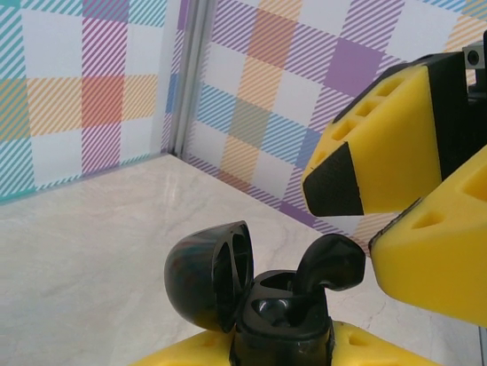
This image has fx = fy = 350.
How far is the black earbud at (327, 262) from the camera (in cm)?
8.6
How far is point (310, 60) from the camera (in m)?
0.672
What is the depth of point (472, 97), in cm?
13.3
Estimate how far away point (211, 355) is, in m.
0.070
